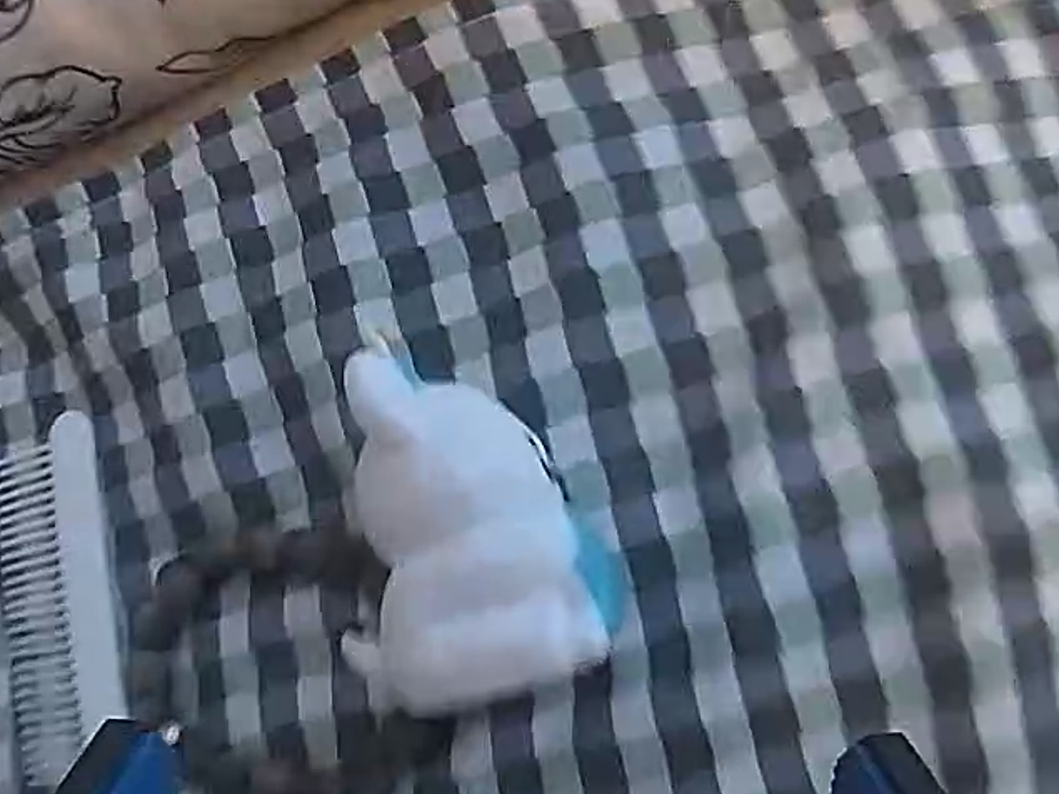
Input: In a Ken Burns effect going from the white animal figurine at column 504, row 598 to the white comb at column 50, row 529, does the view drift left or right?
Output: Left.
Input: If the robot clears objects from right to left in the image, which does it pick first, the white animal figurine at column 504, row 598 or the white comb at column 50, row 529?
Output: The white animal figurine.
